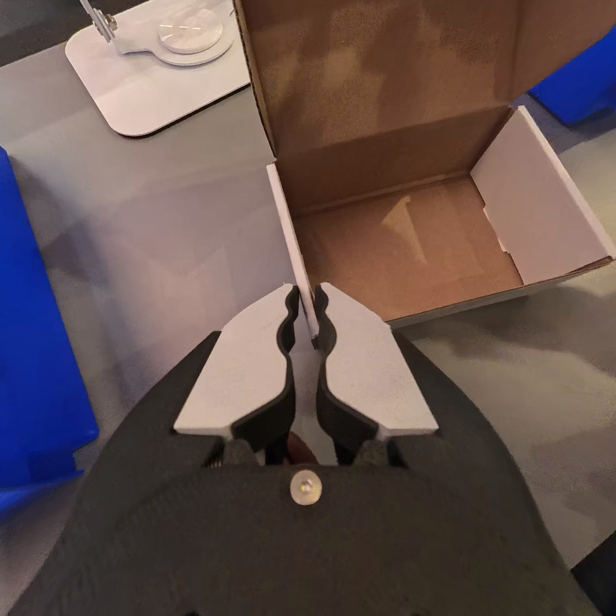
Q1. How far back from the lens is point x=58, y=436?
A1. about 13.3 cm

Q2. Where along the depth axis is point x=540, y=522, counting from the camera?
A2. about 4.8 cm

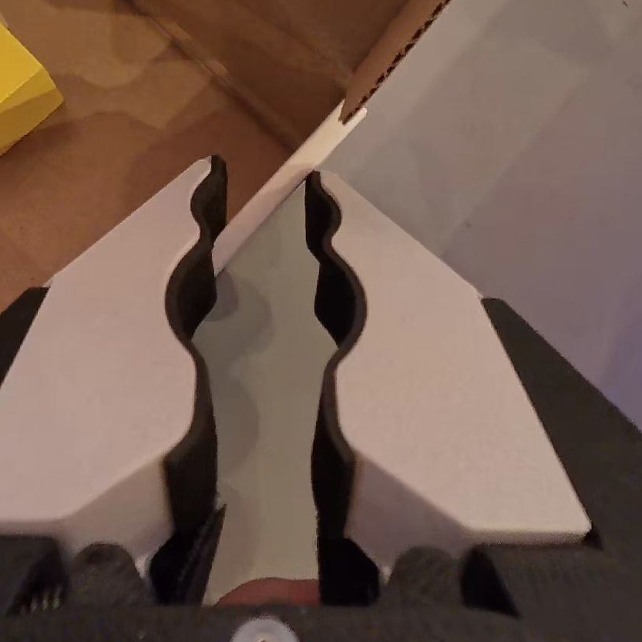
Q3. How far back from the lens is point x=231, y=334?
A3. about 18.0 cm

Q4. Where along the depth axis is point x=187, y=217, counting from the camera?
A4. about 10.7 cm

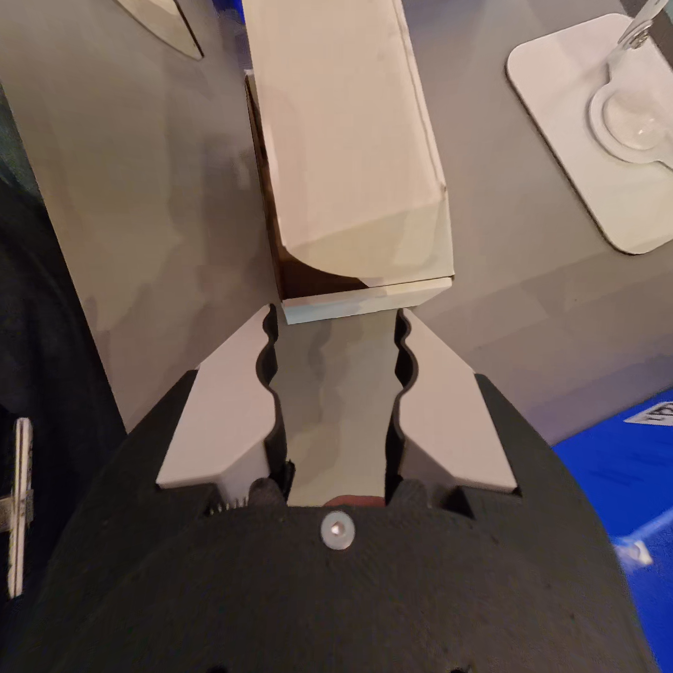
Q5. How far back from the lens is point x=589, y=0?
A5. about 29.1 cm

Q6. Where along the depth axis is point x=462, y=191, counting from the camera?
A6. about 24.4 cm

